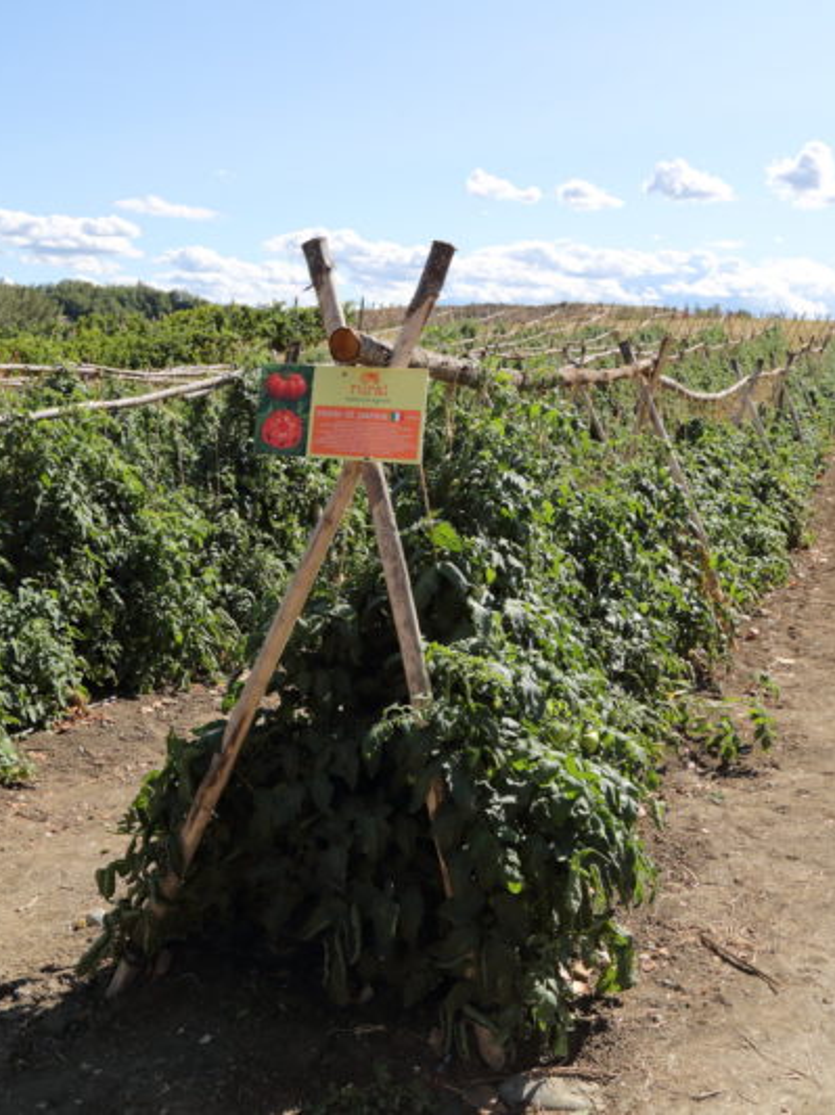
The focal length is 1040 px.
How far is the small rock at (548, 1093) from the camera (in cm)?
320.1
